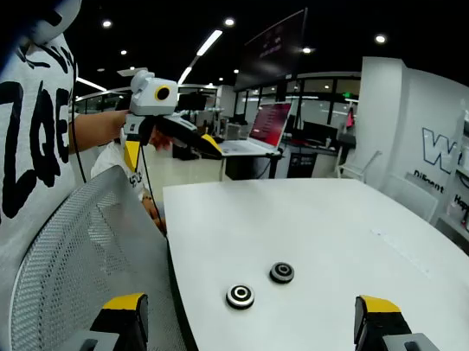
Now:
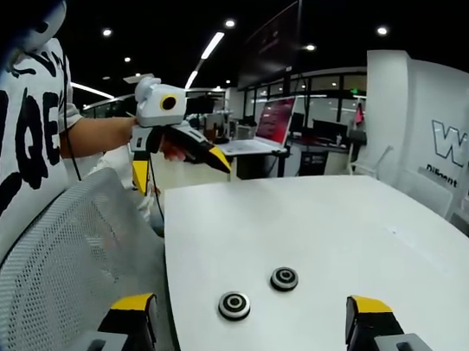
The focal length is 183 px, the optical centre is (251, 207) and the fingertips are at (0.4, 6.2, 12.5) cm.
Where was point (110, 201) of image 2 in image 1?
[119, 200]
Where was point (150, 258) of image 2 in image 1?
[155, 254]
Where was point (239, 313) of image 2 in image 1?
[245, 302]
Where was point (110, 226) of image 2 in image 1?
[120, 225]
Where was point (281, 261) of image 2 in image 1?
[278, 256]
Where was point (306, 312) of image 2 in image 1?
[303, 303]
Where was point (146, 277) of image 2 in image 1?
[154, 271]
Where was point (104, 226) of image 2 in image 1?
[115, 225]
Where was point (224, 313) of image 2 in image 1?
[231, 302]
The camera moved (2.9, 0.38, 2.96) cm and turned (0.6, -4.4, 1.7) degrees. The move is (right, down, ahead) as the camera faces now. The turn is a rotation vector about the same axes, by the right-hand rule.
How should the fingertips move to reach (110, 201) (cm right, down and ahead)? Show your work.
In image 1: (119, 200)
Lens distortion: too large to triangulate
Estimated depth ≈ 22.4 cm
Right of the camera ≈ -21.9 cm
Down from the camera ≈ -0.9 cm
From the fingertips = (right, down, depth) − fingertips = (-21.9, -0.9, 22.4) − (0.4, 6.2, 12.5) = (-22.3, -7.1, 9.9) cm
Between the fingers? no
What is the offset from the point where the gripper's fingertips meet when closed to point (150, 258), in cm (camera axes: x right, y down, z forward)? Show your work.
In image 1: (155, 254)
Lens distortion: too large to triangulate
Estimated depth ≈ 28.1 cm
Right of the camera ≈ -17.9 cm
Down from the camera ≈ 8.9 cm
From the fingertips = (right, down, depth) − fingertips = (-17.9, 8.9, 28.1) − (0.4, 6.2, 12.5) = (-18.3, 2.7, 15.6) cm
Between the fingers? no
